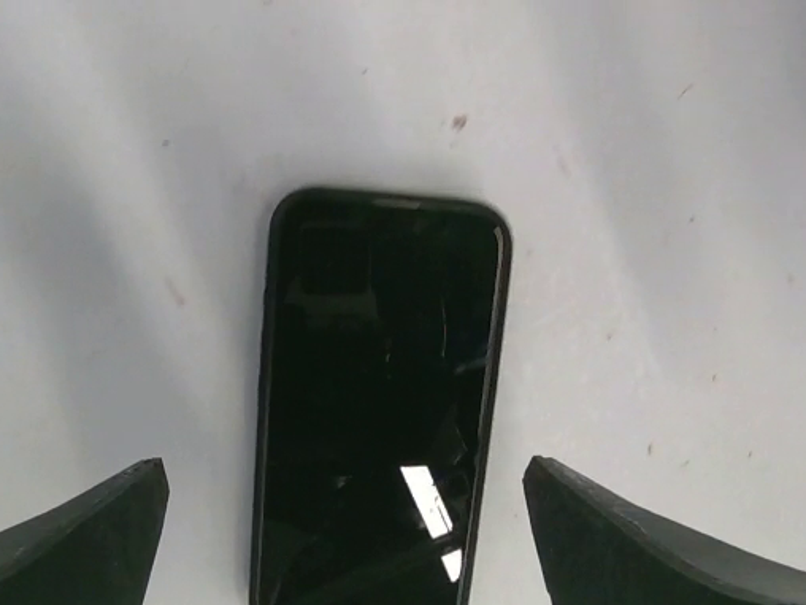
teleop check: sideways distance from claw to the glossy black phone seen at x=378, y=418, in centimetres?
1.1 centimetres right
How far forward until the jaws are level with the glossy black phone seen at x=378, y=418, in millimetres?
40 millimetres
